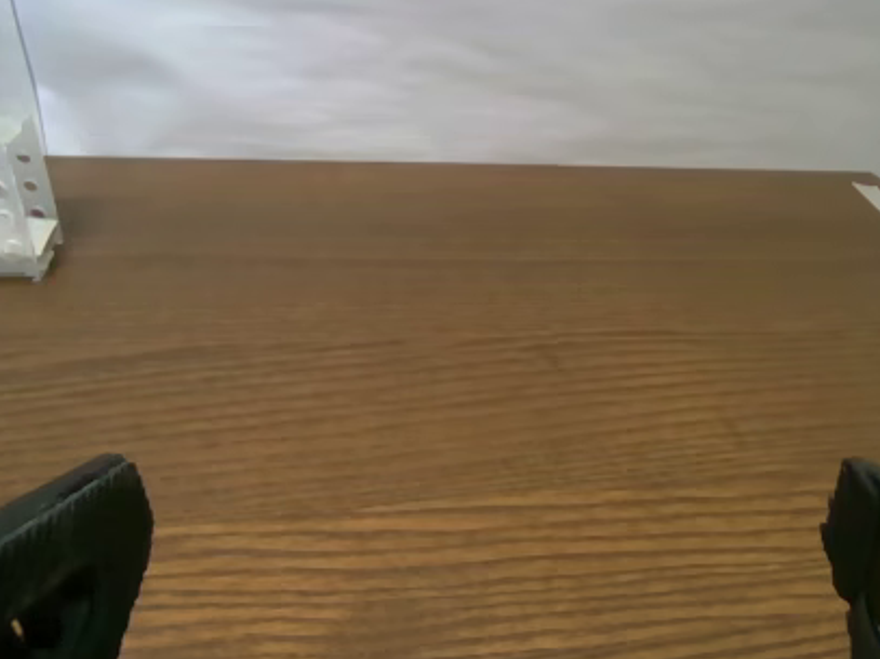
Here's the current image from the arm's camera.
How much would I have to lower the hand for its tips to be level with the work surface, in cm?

I'd estimate 17.5 cm.

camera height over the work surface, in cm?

The camera is at 25.4 cm.

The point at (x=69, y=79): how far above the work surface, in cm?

Its height is 6.5 cm.

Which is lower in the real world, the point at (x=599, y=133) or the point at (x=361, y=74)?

It's the point at (x=599, y=133).

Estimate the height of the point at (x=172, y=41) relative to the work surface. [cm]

It's 9.8 cm up.

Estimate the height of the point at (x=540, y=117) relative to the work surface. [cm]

It's 4.8 cm up.

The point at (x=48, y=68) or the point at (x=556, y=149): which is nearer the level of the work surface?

It's the point at (x=556, y=149).

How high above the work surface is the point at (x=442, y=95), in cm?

It's 6.4 cm up.

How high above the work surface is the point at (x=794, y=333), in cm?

It's 0.0 cm up.

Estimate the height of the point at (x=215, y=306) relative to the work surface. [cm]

It's 0.0 cm up.

